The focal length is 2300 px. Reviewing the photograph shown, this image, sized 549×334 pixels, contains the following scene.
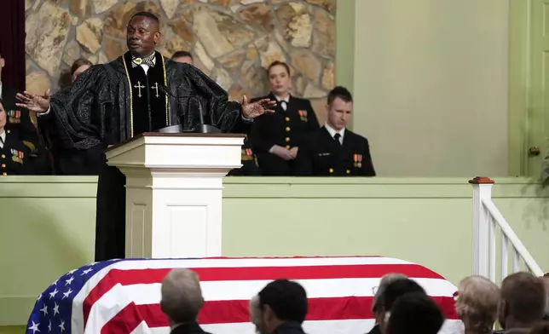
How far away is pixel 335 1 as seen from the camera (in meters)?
21.1

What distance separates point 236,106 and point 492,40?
25.7 ft

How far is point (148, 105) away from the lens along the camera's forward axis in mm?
13148

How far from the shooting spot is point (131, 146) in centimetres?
1141

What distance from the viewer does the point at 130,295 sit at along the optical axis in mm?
9828

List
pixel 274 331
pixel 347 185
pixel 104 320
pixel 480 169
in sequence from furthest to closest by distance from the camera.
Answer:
pixel 480 169 > pixel 347 185 > pixel 104 320 > pixel 274 331

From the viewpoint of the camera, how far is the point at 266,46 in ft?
68.9

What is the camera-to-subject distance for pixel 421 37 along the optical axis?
20656 millimetres

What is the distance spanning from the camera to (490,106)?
20344mm

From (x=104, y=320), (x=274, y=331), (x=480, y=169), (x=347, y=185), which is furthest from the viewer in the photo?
(x=480, y=169)

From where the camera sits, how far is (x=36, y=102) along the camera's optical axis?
12.4 m

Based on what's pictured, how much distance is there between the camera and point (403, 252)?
15727 mm

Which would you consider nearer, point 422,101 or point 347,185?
point 347,185

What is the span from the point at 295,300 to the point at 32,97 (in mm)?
4858

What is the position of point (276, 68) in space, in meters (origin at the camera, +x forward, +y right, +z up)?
(18.61, 0.02, 0.80)

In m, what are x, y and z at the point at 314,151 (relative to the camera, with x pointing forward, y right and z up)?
(17.72, 0.31, 0.12)

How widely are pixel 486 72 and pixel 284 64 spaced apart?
2.48 m

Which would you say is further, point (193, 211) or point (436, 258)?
point (436, 258)

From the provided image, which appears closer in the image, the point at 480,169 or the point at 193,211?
the point at 193,211

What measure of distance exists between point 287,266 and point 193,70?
9.14 ft

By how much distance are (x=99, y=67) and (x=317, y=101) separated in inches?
319

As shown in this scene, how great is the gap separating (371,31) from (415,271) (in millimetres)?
9904

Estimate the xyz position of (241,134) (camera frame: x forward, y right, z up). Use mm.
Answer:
(11344, -162, 162)
